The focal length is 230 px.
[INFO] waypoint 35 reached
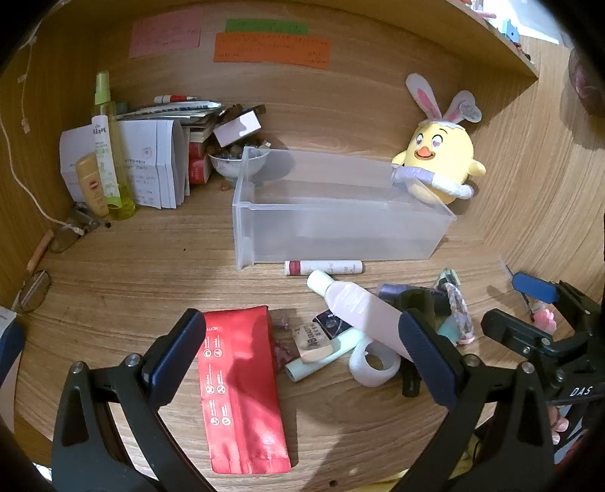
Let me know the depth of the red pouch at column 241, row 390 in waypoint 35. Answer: 12.9 cm.
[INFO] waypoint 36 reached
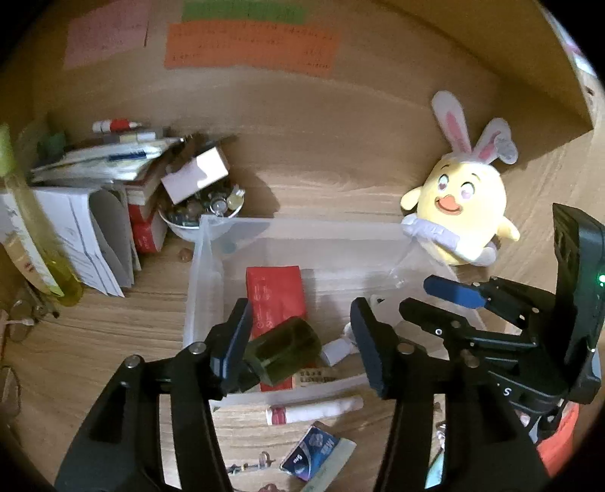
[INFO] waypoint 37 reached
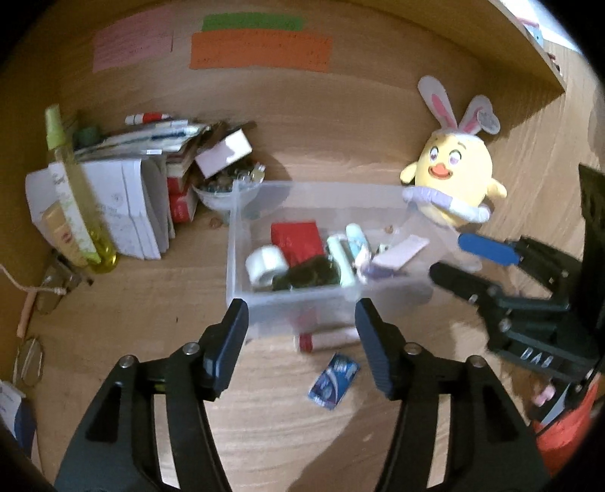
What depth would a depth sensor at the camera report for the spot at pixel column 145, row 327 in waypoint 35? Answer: 16.5 cm.
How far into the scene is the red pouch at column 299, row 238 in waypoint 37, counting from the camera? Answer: 26.9 cm.
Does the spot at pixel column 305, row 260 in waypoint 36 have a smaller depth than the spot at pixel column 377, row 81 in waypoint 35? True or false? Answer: True.
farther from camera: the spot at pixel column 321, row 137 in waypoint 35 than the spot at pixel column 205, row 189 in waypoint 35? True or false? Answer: True.
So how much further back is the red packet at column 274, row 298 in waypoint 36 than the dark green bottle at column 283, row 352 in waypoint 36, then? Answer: 5.8 cm.
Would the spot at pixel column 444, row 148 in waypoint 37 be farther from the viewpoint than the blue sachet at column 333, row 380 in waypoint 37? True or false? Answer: True.
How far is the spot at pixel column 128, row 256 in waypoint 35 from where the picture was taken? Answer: 22.3 cm.
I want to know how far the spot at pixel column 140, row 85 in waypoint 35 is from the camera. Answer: 27.9 cm.
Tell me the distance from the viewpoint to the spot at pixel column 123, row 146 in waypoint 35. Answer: 22.7 cm.
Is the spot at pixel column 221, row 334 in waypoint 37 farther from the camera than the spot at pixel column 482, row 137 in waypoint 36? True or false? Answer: False.
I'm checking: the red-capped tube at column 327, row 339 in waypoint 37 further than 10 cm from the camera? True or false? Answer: True.
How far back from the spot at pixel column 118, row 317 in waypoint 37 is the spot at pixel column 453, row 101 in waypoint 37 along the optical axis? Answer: 14.0 cm.
